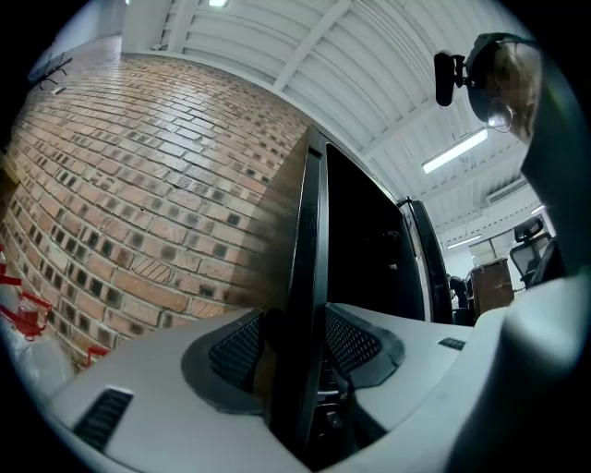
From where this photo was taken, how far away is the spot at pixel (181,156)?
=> 41.6 centimeters
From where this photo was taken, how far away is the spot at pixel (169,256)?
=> 31.8 centimeters
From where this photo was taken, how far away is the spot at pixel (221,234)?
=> 42.7 centimeters
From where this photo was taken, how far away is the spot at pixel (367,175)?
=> 26.9 centimeters
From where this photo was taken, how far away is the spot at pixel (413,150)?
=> 164.1 centimeters
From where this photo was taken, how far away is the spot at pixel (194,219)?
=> 39.2 centimeters
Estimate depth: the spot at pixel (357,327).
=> 6.8 centimeters
